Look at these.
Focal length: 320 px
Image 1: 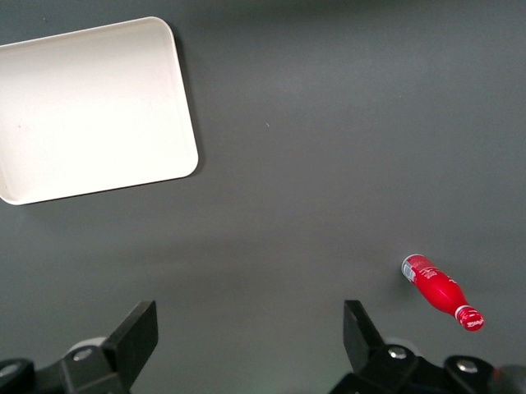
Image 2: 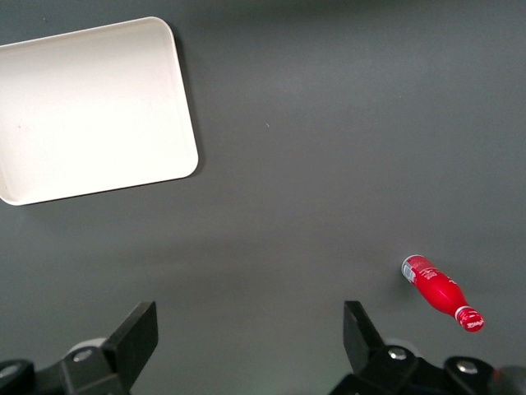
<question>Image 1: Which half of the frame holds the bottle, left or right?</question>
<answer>right</answer>
